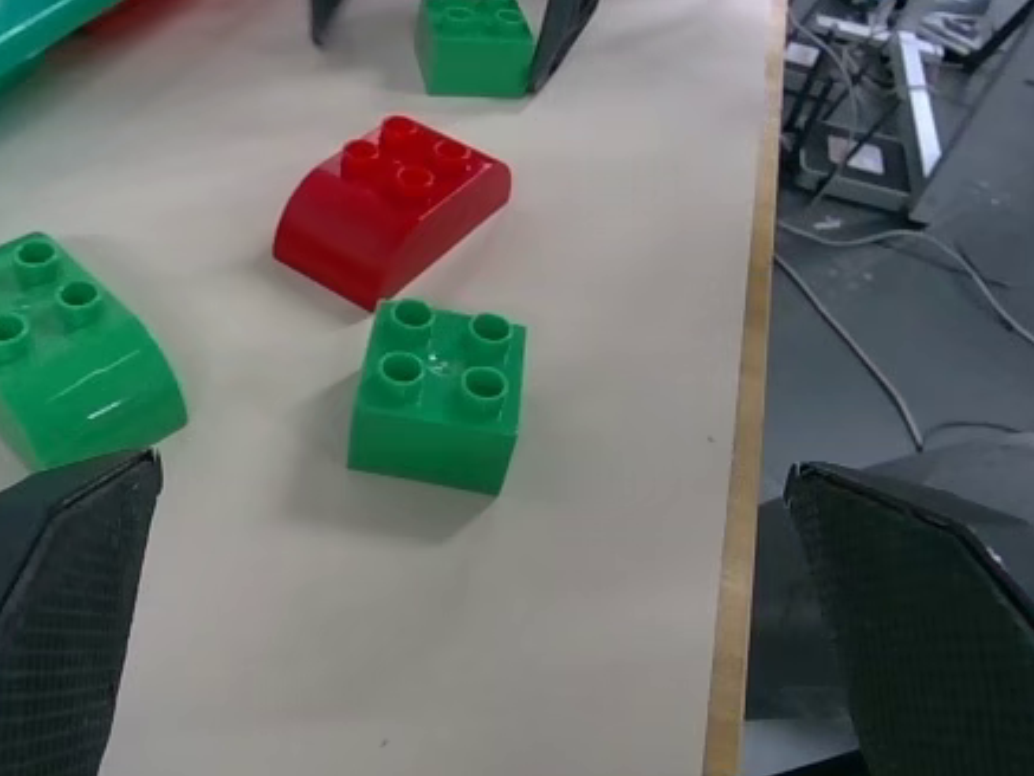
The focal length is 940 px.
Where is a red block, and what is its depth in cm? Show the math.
Position in the image: (401, 192)
Opposite edges: (340, 150), (433, 261)
Span in the image = sqrt((433 - 340)**2 + (261 - 150)**2) = 145 px
Physical span ~ 3.4 cm
Depth = focal length * physical span / span in the image = 940 * 3.4 / 145 = 22.0 cm
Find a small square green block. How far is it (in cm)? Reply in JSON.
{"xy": [476, 46], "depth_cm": 27.3}
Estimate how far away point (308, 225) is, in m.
0.217
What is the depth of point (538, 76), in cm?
27.9
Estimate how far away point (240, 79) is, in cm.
27.2
